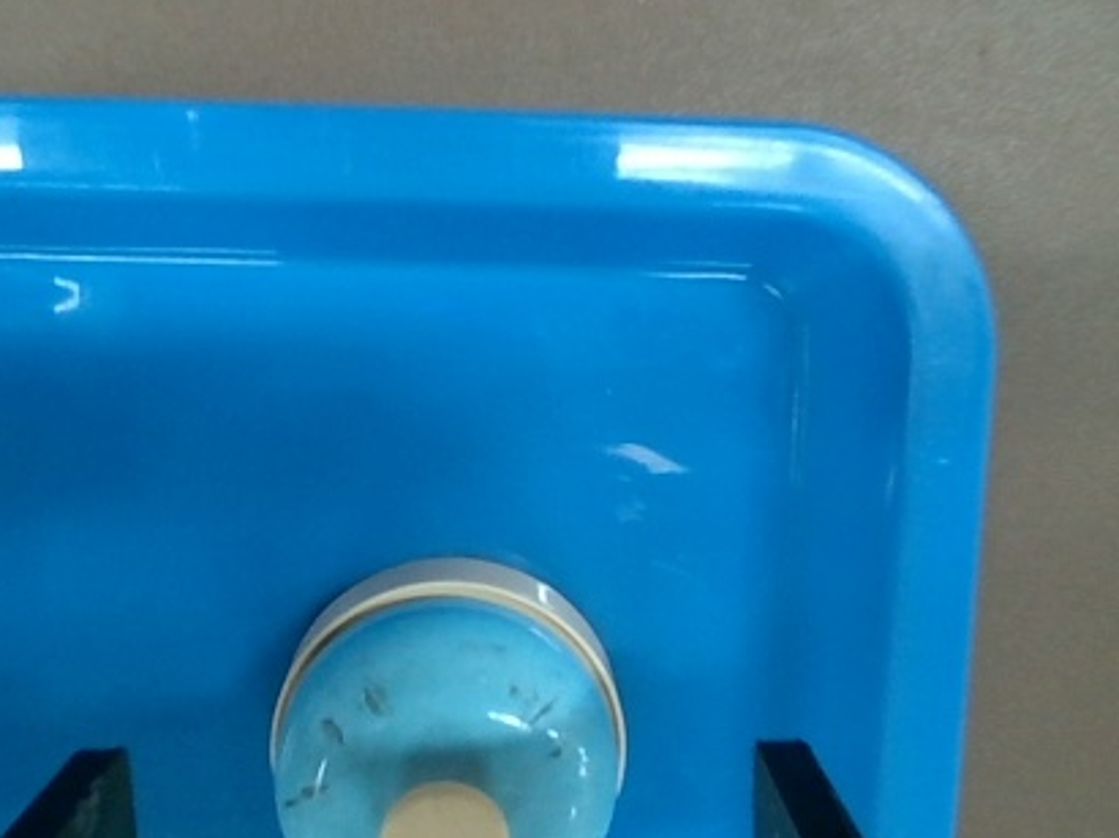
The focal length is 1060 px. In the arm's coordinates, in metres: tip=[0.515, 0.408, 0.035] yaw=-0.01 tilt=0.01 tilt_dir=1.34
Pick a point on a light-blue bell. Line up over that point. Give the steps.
Light-blue bell: at (447, 749)
Spot straight below the gripper: (443, 760)
Offset right in the image ≈ 0.001 m
Offset up in the image ≈ 0.001 m
Image right, in the arm's axes = (cos(yaw), sin(yaw)) = (cos(-0.01), sin(-0.01)) = (1.000, -0.010)
Image up, in the arm's axes = (-sin(yaw), cos(yaw)) = (0.010, 1.000)
Move = offset right · image right + offset up · image up = 0.001 · (1.000, -0.010) + 0.001 · (0.010, 1.000) = (0.001, 0.001) m
New position = tip + move = (0.515, 0.408) + (0.001, 0.001) = (0.516, 0.409) m
Length of the move = √(0.001² + 0.001²) = 0.001 m
Lined up already (within 0.02 m)? 0.001 < 0.02, so yes
